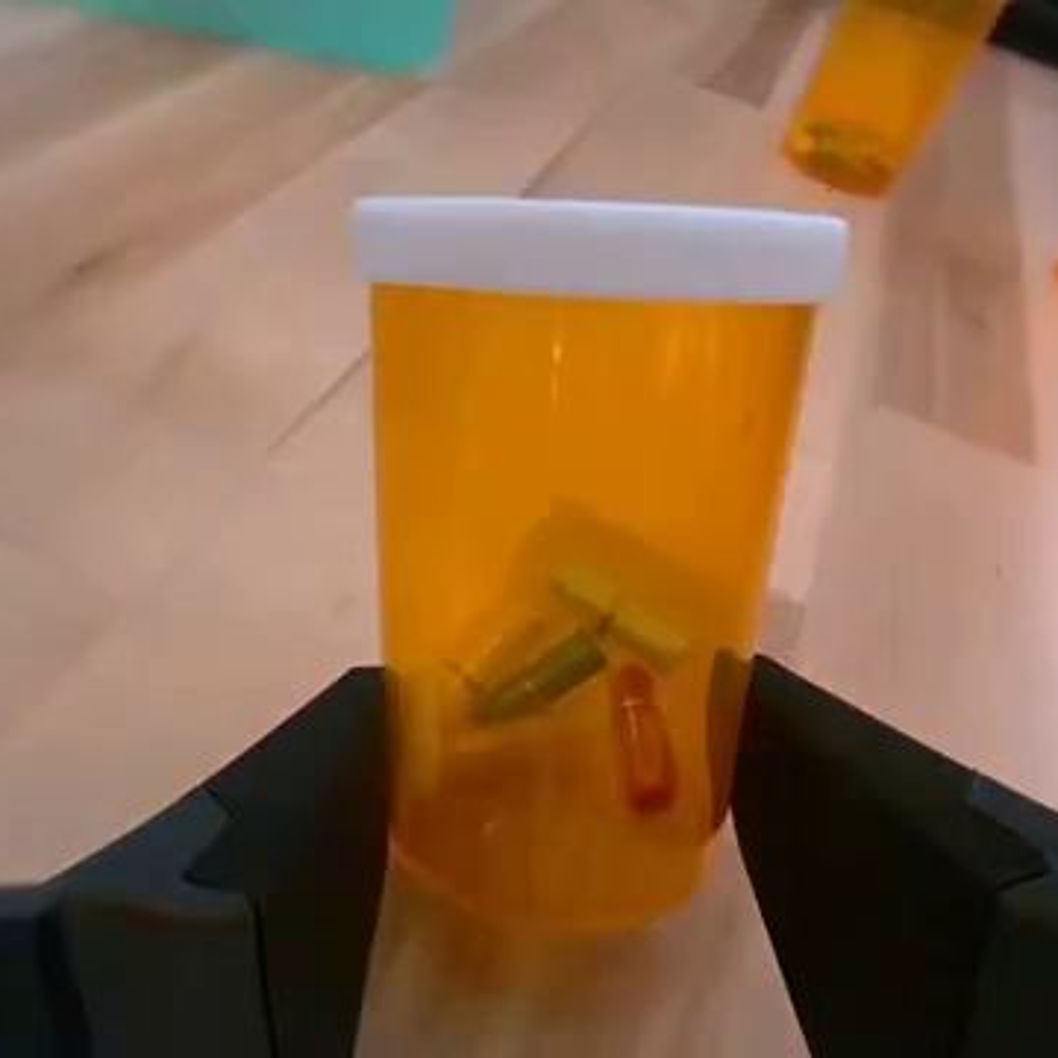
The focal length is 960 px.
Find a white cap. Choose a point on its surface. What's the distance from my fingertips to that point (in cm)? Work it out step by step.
Where the fingertips would meet: at (552, 705), depth: about 11.0 cm
White cap: at (627, 251), depth: about 7.0 cm
Ahead = object depth - fingertip depth = 7.0 - 11.0 = -4.0 cm
Right of the fingertips: about 0.2 cm
Down from the fingertips: about -4.0 cm
Straight-line distance = sqrt(ahead^2 + right^2 + down^2) = sqrt((-4.0)^2 + 0.2^2 + (-4.0)^2) = 5.7 cm
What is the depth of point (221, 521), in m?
0.144
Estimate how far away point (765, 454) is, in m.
0.082
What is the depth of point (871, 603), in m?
0.163
